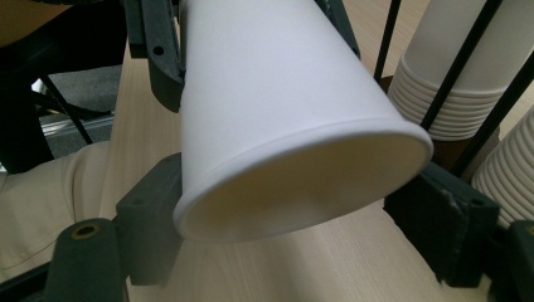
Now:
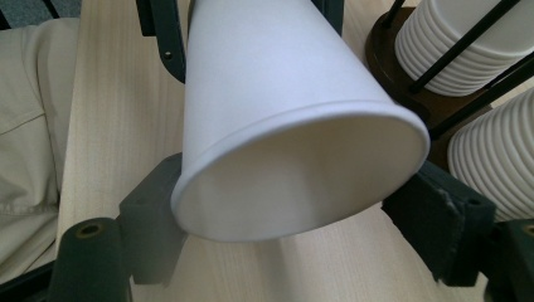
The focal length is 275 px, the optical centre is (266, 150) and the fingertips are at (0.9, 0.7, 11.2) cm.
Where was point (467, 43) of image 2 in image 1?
[448, 89]
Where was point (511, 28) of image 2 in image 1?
[481, 69]
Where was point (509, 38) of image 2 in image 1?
[484, 78]
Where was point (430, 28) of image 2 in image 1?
[411, 87]
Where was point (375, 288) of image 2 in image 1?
out of view
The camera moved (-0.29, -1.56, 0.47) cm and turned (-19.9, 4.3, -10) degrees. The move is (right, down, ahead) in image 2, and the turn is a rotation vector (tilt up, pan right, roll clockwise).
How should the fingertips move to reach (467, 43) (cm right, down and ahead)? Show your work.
Same point in image 1: (448, 89)
Lens distortion: small
Without the rotation = (448, 89) rotated by (19.9, -4.3, 10) degrees = (457, 18)
Disparity in y = 18 - 43 = -25 px
Pixels from centre = 18 - 150 = -132 px
Depth = (focal length * move down - pixels from centre * move ahead) / disparity = (275 * (-1.56) - (-132) * 0.47) / (-25) = (-429 - (-62.04)) / (-25) = -366.96 / (-25) = 14.7 cm
Right of the camera ~ 10.9 cm
Down from the camera ~ -5.8 cm
From the fingertips = (right, down, depth) - fingertips = (10.9, -5.8, 14.7) - (0.9, 0.7, 11.2) = (10.0, -6.5, 3.5) cm
Between the fingers? no
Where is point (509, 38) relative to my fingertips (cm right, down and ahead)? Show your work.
Same point in image 1: (484, 78)
Lens distortion: small
Without the rotation = (484, 78) rotated by (19.9, -4.3, 10) degrees = (497, 14)
Disparity in y = 14 - 38 = -24 px
Pixels from centre = 14 - 150 = -136 px
Depth = (focal length * move down - pixels from centre * move ahead) / disparity = (275 * (-1.56) - (-136) * 0.47) / (-24) = (-429 - (-63.92)) / (-24) = -365.08 / (-24) = 15.2 cm
Right of the camera ~ 13.6 cm
Down from the camera ~ -6.3 cm
From the fingertips = (right, down, depth) - fingertips = (13.6, -6.3, 15.2) - (0.9, 0.7, 11.2) = (12.7, -7.0, 4.0) cm
Between the fingers? no
